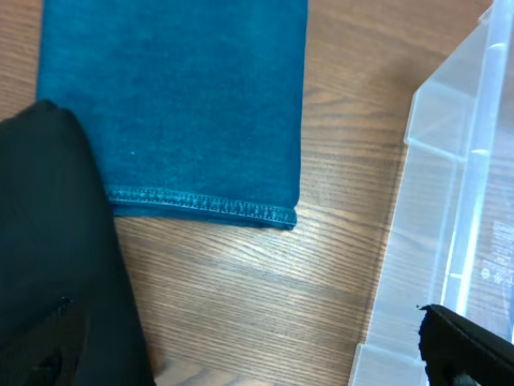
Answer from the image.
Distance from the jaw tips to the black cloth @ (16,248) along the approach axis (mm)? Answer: 124 millimetres more.
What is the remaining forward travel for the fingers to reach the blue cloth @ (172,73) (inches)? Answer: Looks like 8.9 inches.
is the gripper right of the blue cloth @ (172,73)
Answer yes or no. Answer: yes
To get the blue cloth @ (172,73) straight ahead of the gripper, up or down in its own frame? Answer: Shift up.
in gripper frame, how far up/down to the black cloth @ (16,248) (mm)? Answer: Shift 65 millimetres down.
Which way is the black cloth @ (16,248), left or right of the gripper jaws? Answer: Left, that's it.
